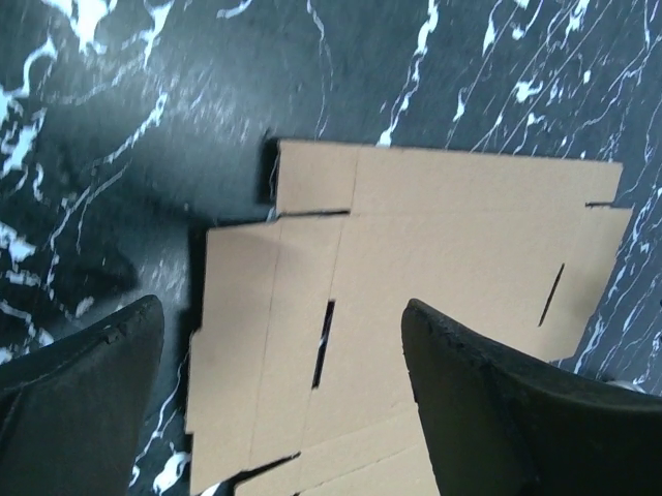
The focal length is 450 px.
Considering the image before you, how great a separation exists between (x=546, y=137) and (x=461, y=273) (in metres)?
0.090

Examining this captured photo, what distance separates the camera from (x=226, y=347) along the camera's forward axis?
0.182 metres

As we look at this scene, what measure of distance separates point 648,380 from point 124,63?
0.632m

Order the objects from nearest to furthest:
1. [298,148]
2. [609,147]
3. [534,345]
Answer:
[298,148], [609,147], [534,345]

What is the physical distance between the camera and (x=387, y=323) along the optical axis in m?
0.236

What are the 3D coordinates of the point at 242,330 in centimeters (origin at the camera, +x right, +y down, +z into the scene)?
(-3.7, 3.4, 18.4)

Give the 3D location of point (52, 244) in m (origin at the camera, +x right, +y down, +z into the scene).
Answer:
(-0.087, -0.001, 0.131)

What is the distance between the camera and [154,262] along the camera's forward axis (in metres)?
0.153

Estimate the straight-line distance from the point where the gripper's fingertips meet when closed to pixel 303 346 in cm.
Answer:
6.5

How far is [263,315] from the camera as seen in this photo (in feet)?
0.615

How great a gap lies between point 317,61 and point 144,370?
12.1cm

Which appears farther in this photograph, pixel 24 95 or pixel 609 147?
pixel 609 147

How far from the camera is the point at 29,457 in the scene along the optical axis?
6.8 centimetres

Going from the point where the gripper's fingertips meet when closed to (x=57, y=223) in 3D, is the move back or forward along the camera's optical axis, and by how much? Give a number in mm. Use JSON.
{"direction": "back", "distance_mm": 18}

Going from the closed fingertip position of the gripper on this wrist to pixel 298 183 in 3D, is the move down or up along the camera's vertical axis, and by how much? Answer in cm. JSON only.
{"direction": "up", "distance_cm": 4.4}

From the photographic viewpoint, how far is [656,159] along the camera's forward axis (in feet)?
1.159

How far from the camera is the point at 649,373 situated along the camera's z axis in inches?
21.13

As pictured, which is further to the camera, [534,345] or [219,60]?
[534,345]

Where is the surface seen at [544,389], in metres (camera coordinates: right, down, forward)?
(0.035, 0.023, 0.076)

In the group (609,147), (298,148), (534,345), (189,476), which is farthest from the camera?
(534,345)

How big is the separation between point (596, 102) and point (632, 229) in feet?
0.467

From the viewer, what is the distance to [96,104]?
0.414ft

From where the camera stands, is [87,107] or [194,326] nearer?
[87,107]

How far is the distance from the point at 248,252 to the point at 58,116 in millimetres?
80

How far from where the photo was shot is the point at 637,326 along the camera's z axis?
46.0 cm

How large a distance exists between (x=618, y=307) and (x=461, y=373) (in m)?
0.384

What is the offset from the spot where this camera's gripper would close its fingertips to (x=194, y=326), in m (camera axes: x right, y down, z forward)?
(-0.037, 0.011, 0.023)
